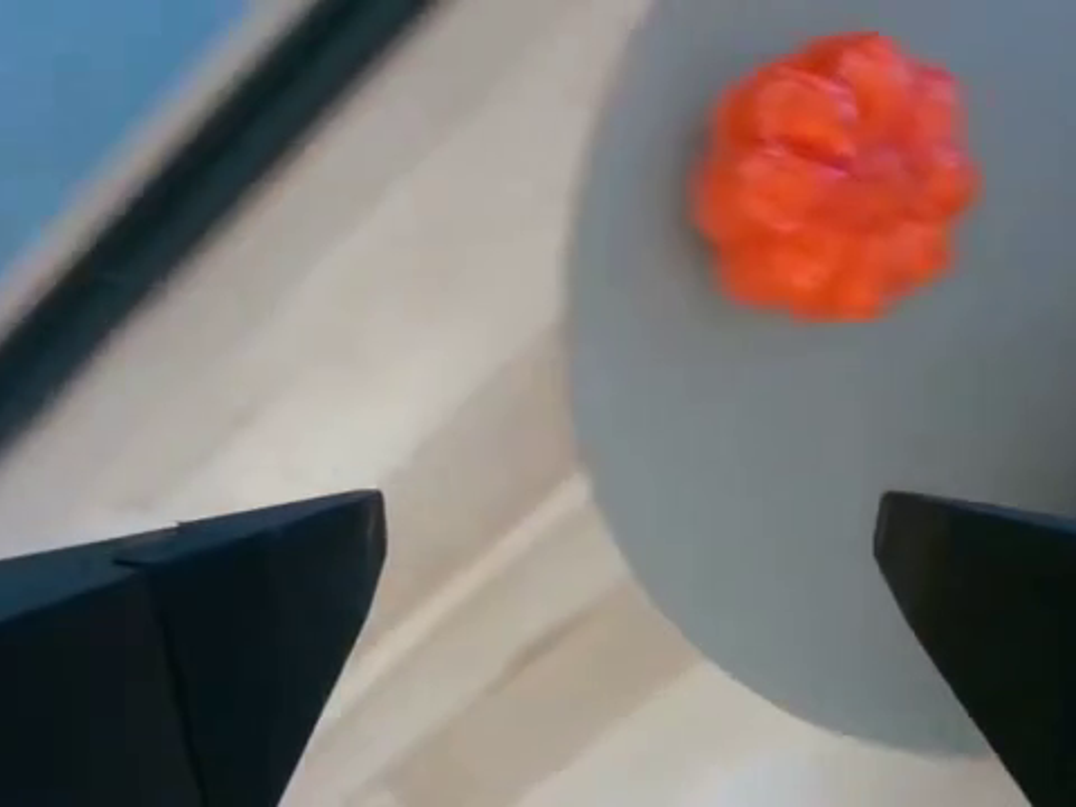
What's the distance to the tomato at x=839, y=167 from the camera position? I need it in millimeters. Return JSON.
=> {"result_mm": 190}
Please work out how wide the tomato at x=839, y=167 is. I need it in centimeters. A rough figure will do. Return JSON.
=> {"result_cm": 8}
